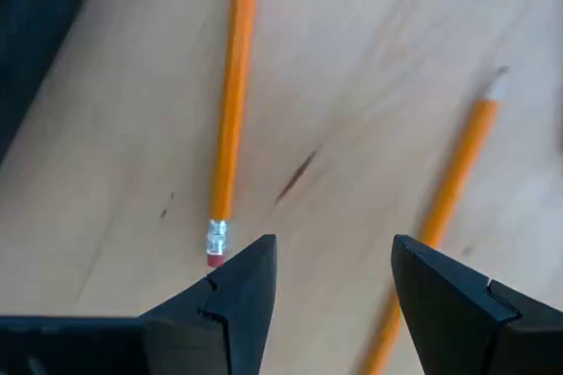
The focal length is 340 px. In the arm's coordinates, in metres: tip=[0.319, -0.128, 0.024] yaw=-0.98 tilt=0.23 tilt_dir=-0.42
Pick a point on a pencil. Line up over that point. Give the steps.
Pencil: pixel (483, 119)
Spot straight below the gripper: (307, 225)
Offset right in the image ≈ 0.071 m
Offset up in the image ≈ 0.041 m
Image right, in the arm's axes = (cos(yaw), sin(yaw)) = (cos(-0.98), sin(-0.98)) = (0.557, -0.830)
Image up, in the arm's axes = (-sin(yaw), cos(yaw)) = (0.830, 0.557)
Move = offset right × image right + offset up × image up = 0.071 × (0.557, -0.830) + 0.041 × (0.830, 0.557) = (0.074, -0.036) m
Target = tip + move = (0.319, -0.128) + (0.074, -0.036) = (0.393, -0.164) m
Distance to move = √(0.074² + (-0.036)²) = 0.082 m
Already lined up (within 0.02 m)? 0.082 ≥ 0.02, so no
